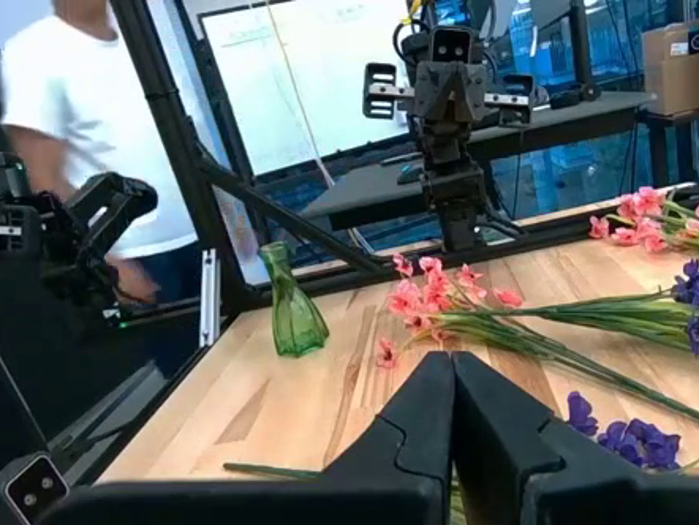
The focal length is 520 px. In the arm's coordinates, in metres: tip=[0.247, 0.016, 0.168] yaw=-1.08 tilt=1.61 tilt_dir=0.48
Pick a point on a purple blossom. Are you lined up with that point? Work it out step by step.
Purple blossom: pixel (581, 410)
Going straight down, the gripper lands: below the picture
Error right in the picture ≈ 0.075 m
Error up in the picture ≈ 0.213 m
Picture right, in the arm's axes = (cos(yaw), sin(yaw)) = (cos(-1.08), sin(-1.08)) = (0.471, -0.882)
Picture up, in the arm's axes = (-sin(yaw), cos(yaw)) = (0.882, 0.471)
Move = error right · picture right + error up · picture up = 0.075 · (0.471, -0.882) + 0.213 · (0.882, 0.471) = (0.223, 0.034) m
Goal = tip + move = (0.247, 0.016) + (0.223, 0.034) = (0.470, 0.050) m
Length of the move = √(0.223² + 0.034²) = 0.226 m
Lined up (within 0.02 m)? 0.226 ≥ 0.02, so no
